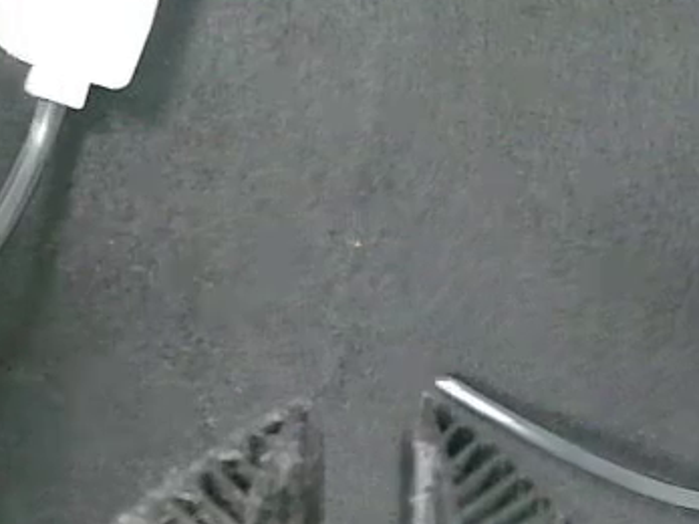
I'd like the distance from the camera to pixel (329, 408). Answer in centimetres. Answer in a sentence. That's 22 cm.
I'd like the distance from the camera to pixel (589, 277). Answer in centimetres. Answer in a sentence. That's 22 cm.
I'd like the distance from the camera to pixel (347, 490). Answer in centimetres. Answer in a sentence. That's 22 cm.
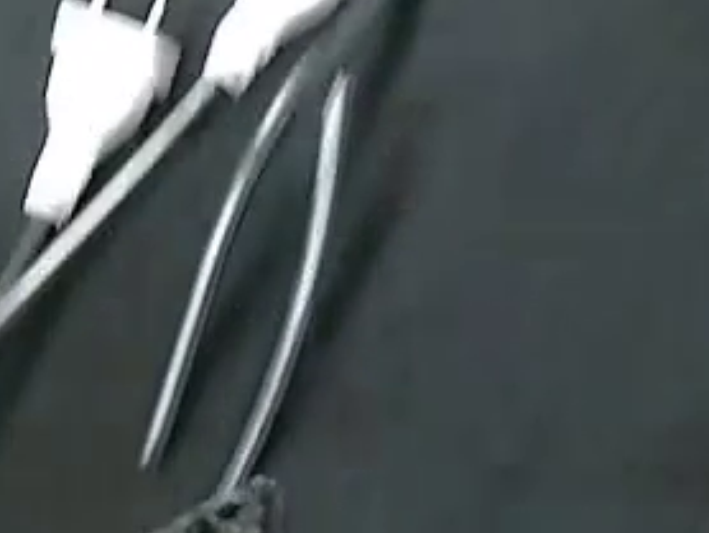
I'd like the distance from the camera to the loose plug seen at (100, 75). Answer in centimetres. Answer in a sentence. That's 22 cm.
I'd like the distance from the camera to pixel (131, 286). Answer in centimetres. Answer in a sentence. That's 22 cm.
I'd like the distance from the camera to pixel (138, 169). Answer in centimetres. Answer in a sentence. That's 23 cm.
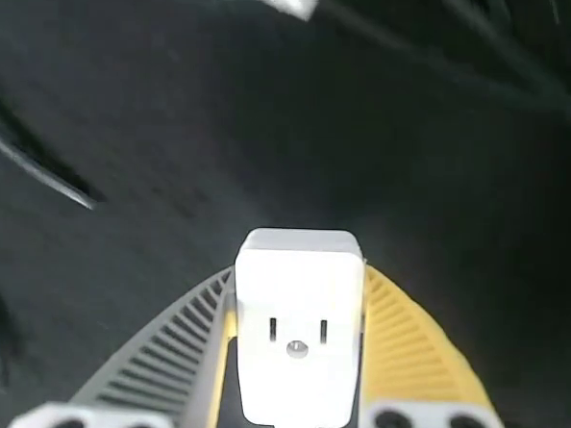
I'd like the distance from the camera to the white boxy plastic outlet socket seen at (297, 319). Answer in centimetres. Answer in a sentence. That's 12 cm.
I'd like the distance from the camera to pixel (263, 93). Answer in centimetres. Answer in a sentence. That's 14 cm.
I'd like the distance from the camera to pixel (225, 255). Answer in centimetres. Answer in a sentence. That's 16 cm.
